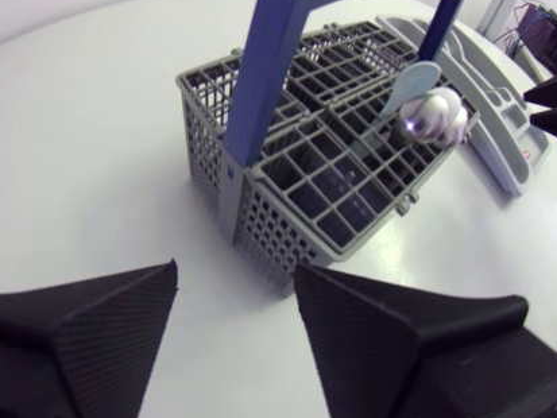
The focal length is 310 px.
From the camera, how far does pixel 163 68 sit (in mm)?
342

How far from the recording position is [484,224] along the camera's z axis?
1.072 ft

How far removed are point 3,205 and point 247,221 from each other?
25.6 centimetres

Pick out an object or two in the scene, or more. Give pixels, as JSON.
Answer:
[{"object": "spoon", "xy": [432, 112]}]

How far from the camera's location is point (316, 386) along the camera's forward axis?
214 millimetres

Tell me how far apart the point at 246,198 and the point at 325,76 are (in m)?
0.105

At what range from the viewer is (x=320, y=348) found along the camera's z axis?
0.299ft

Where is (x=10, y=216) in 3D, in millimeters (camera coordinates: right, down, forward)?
(-261, 12, 215)

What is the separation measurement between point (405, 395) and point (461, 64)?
65.7 centimetres

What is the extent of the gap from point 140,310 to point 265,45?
0.327 ft

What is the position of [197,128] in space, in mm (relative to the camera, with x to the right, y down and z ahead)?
(-54, -54, 195)

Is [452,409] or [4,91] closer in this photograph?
[452,409]

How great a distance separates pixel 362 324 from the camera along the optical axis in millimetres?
68

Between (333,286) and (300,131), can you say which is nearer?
(333,286)

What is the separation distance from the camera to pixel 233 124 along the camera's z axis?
144mm

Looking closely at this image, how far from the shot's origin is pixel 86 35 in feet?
1.167

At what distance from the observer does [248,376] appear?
0.684 feet

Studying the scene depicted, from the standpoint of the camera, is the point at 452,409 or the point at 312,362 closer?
the point at 452,409
